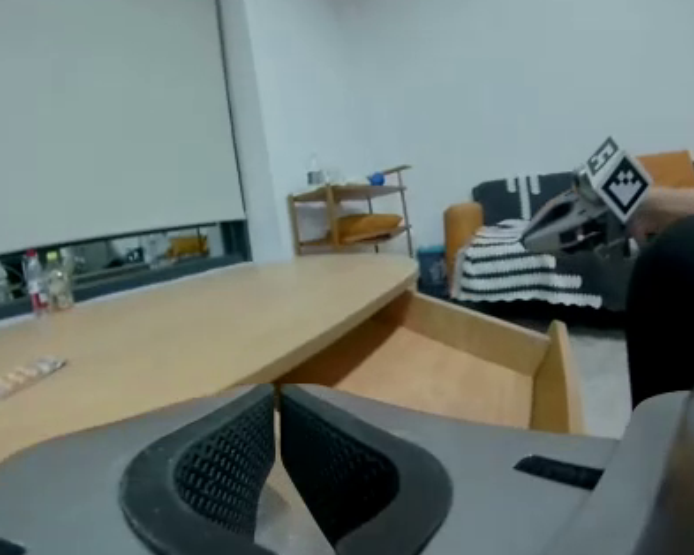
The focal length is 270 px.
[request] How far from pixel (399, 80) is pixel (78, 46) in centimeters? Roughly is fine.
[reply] 188
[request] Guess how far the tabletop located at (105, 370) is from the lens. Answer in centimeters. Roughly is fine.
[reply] 17
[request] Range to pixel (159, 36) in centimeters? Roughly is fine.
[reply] 75
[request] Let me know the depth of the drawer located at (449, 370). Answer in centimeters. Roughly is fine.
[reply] 39
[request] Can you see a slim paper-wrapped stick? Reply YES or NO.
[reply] NO
